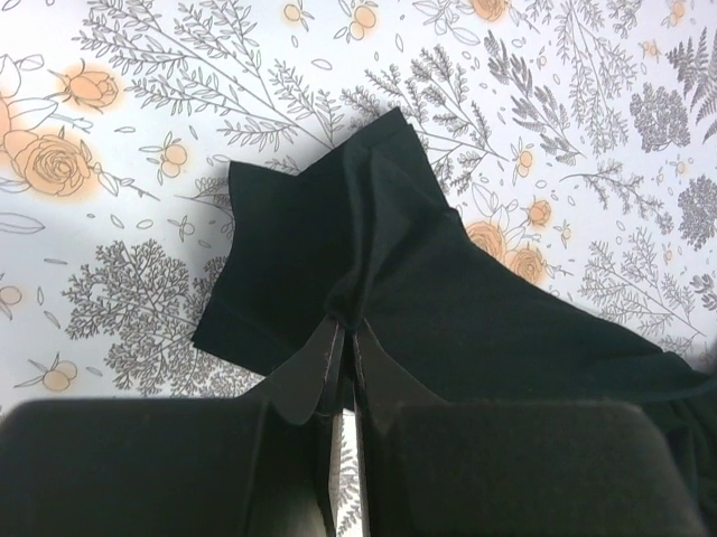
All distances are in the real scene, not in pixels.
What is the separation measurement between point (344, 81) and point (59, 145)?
0.145 metres

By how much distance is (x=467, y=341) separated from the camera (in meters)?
0.294

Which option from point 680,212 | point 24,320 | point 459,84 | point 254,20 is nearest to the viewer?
point 24,320

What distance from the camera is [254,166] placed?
226 mm

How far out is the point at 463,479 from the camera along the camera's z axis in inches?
1.30

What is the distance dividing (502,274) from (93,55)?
10.12 inches

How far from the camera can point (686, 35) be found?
345 millimetres

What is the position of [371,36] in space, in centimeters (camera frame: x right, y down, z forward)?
(1.2, -13.4, 24.7)

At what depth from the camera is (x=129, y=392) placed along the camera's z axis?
215 mm

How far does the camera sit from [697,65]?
1.157 ft

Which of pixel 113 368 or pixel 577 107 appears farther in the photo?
pixel 577 107

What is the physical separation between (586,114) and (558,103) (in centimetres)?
2.8

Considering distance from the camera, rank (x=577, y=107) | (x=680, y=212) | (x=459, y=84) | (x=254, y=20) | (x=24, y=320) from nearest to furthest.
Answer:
(x=24, y=320), (x=254, y=20), (x=459, y=84), (x=577, y=107), (x=680, y=212)

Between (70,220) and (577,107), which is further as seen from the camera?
(577,107)

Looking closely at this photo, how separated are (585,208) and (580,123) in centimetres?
6.1

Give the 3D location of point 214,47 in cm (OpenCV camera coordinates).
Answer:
(-6.7, -11.2, 21.7)

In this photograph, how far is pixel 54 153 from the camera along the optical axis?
19.5cm

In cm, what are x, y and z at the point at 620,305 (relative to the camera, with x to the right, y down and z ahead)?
(21.2, 2.6, 34.1)

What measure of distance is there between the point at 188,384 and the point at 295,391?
0.528 ft

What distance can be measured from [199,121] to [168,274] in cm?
7.8

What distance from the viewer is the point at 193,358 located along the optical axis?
8.86 inches

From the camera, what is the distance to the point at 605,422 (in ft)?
0.113

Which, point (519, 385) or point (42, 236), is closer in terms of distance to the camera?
point (42, 236)
